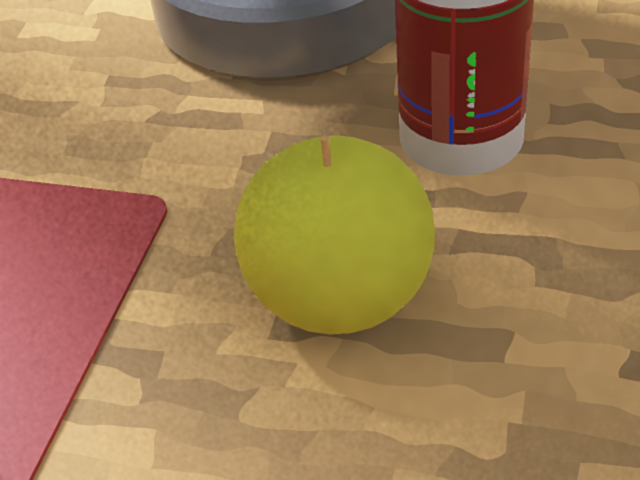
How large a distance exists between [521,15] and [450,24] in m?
0.026

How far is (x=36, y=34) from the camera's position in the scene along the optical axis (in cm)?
48.6

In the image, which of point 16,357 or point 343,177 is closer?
point 343,177

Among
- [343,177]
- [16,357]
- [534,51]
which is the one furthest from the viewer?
[534,51]

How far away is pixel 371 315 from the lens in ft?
1.035

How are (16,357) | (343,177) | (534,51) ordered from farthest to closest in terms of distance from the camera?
(534,51), (16,357), (343,177)

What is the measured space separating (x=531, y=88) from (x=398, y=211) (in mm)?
145

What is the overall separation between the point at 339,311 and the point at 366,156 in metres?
0.048

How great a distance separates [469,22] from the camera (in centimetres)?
34.4

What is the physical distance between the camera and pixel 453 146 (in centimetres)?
38.2

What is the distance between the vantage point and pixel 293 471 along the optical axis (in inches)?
12.01

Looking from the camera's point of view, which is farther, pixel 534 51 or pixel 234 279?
pixel 534 51

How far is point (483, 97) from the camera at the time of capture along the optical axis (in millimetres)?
366

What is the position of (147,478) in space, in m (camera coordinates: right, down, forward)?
(-0.051, 0.071, 0.307)

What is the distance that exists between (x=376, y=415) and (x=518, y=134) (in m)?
0.132

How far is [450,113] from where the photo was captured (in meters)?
0.372

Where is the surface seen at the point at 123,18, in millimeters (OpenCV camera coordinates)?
(-93, -104, 489)

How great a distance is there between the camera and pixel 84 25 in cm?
48.8

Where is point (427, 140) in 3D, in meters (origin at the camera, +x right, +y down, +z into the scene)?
(0.040, -0.037, 0.386)

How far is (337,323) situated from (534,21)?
209 millimetres

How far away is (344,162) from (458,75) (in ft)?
0.234

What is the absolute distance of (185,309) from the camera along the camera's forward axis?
0.354 meters

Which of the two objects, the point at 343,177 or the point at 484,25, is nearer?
the point at 343,177
